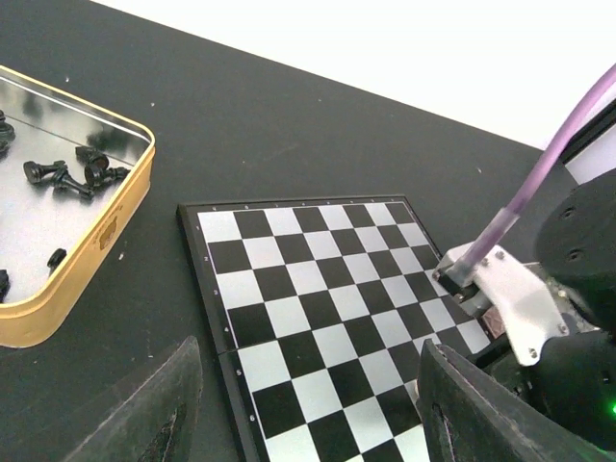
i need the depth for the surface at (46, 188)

about 30.8cm

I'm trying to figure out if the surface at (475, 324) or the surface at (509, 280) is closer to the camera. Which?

the surface at (509, 280)

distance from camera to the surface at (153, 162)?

about 37.2cm

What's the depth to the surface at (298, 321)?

about 30.9cm

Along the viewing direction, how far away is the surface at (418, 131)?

about 63.9cm

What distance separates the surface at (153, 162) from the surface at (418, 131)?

about 44.3cm

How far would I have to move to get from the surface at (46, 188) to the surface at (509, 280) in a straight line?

about 35.2cm

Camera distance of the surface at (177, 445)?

about 8.1cm

